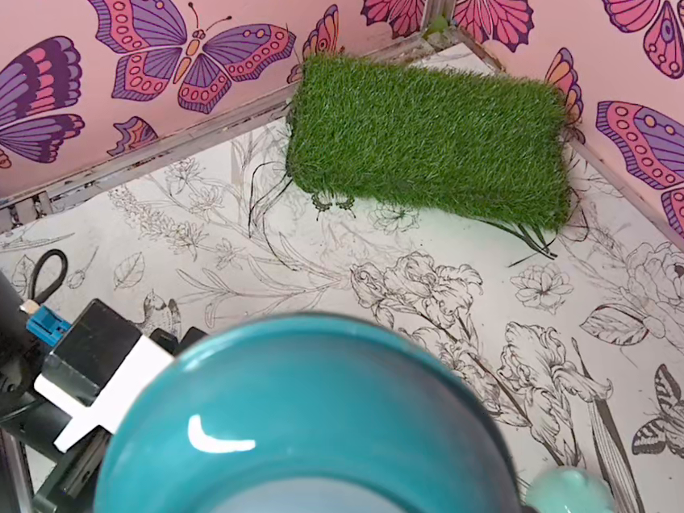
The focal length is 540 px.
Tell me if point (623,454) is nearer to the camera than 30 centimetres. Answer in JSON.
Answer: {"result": false}
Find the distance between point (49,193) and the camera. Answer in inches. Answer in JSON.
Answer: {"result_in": 27.0}
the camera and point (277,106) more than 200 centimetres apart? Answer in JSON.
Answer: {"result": false}
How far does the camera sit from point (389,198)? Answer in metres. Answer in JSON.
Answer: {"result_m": 0.648}
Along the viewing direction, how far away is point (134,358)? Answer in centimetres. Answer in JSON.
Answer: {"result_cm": 22.0}
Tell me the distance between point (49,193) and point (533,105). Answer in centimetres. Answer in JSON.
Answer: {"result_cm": 63.1}
